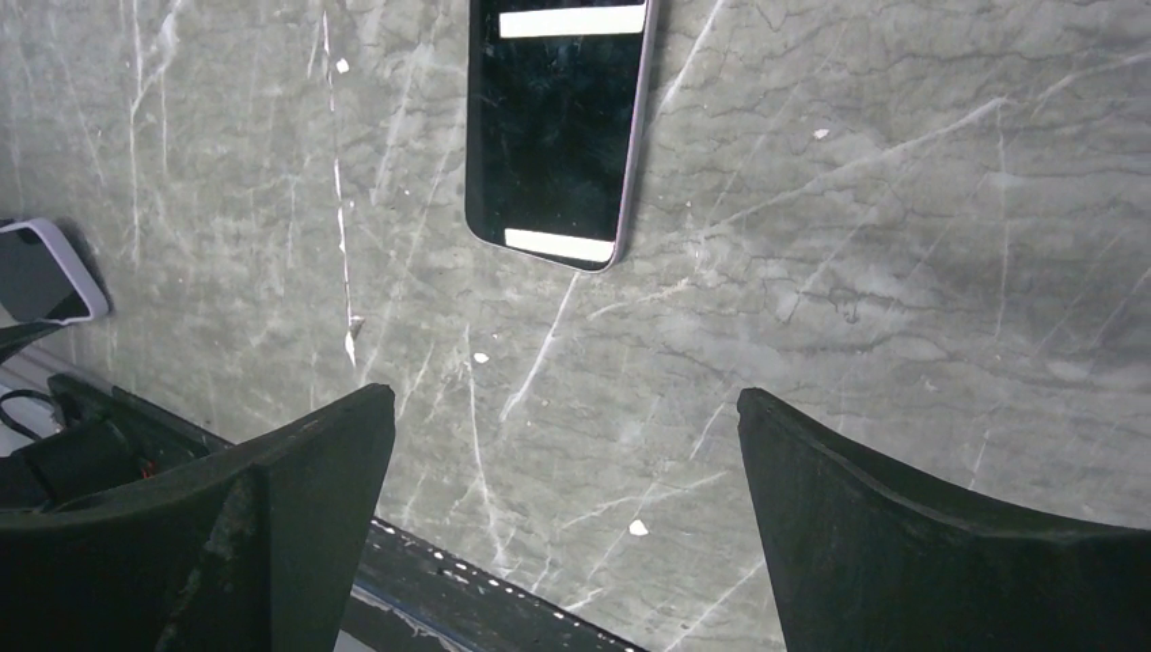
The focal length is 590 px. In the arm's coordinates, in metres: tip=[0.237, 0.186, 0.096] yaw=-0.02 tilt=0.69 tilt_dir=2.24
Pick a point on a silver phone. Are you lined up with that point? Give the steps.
Silver phone: at (557, 50)
Where the gripper would land if lowered straight down: (681, 301)
Gap right in the image ≈ -0.046 m
Gap up in the image ≈ 0.087 m
Image right, in the arm's axes = (cos(yaw), sin(yaw)) = (cos(-0.02), sin(-0.02)) = (1.000, -0.020)
Image up, in the arm's axes = (-sin(yaw), cos(yaw)) = (0.020, 1.000)
Move = gap right × image right + gap up × image up = -0.046 × (1.000, -0.020) + 0.087 × (0.020, 1.000) = (-0.044, 0.088) m
Target = tip + move = (0.237, 0.186) + (-0.044, 0.088) = (0.193, 0.274) m
Length of the move = √((-0.044)² + 0.088²) = 0.098 m
Lined up (within 0.02 m)? 0.098 ≥ 0.02, so no
